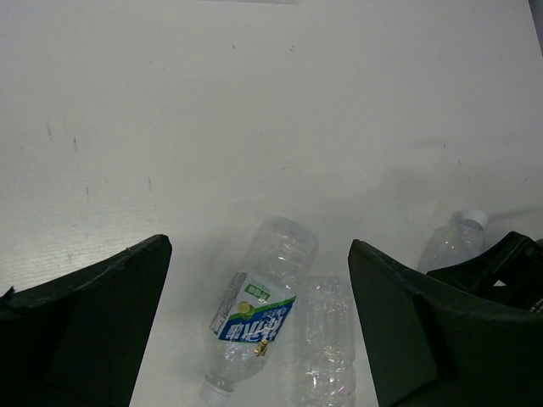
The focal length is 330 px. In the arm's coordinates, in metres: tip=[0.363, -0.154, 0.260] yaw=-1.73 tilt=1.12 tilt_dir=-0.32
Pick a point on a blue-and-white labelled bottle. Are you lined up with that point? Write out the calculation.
Blue-and-white labelled bottle: pixel (259, 314)
Going straight down, the gripper lands at: (196, 263)
Gap right in the image ≈ 0.056 m
Gap up in the image ≈ -0.050 m
Image right, in the arm's axes = (cos(yaw), sin(yaw)) = (cos(-1.73), sin(-1.73)) = (-0.159, -0.987)
Image up, in the arm's axes = (-sin(yaw), cos(yaw)) = (0.987, -0.159)
Move = gap right * image right + gap up * image up = 0.056 * (-0.159, -0.987) + (-0.050) * (0.987, -0.159) = (-0.058, -0.047) m
Goal = tip + move = (0.363, -0.154) + (-0.058, -0.047) = (0.305, -0.201) m
Length of the move = sqrt((-0.058)^2 + (-0.047)^2) = 0.075 m
Lined up (within 0.02 m)? 0.075 >= 0.02, so no
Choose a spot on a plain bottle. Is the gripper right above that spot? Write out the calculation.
Plain bottle: pixel (327, 339)
Going straight down, the gripper lands at: (196, 263)
Gap right in the image ≈ 0.162 m
Gap up in the image ≈ -0.087 m
Image right, in the arm's axes = (cos(yaw), sin(yaw)) = (cos(-1.73), sin(-1.73)) = (-0.159, -0.987)
Image up, in the arm's axes = (-sin(yaw), cos(yaw)) = (0.987, -0.159)
Move = gap right * image right + gap up * image up = 0.162 * (-0.159, -0.987) + (-0.087) * (0.987, -0.159) = (-0.112, -0.146) m
Goal = tip + move = (0.363, -0.154) + (-0.112, -0.146) = (0.251, -0.300) m
Length of the move = sqrt((-0.112)^2 + (-0.146)^2) = 0.184 m
Lined up (within 0.02 m)? 0.184 >= 0.02, so no
